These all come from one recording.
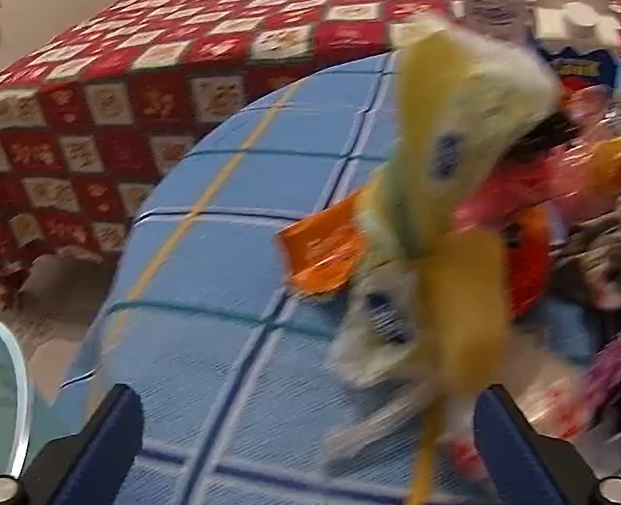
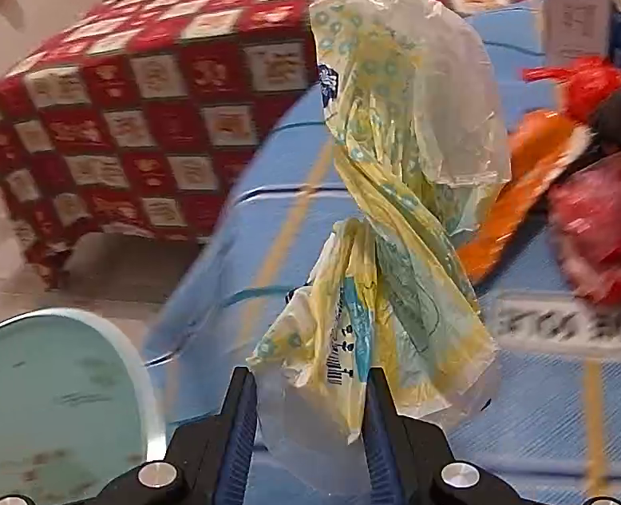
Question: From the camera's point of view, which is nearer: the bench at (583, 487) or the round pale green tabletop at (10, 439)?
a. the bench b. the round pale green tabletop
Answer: a

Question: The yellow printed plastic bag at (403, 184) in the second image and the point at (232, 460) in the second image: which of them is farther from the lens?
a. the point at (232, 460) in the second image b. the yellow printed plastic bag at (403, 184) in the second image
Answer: b

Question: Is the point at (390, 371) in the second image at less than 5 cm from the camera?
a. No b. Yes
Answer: a

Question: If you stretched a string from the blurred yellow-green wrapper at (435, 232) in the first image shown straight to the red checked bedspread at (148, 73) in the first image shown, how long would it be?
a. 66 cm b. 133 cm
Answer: a

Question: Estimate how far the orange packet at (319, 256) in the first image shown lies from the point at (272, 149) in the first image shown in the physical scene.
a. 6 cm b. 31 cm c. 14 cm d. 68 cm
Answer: c

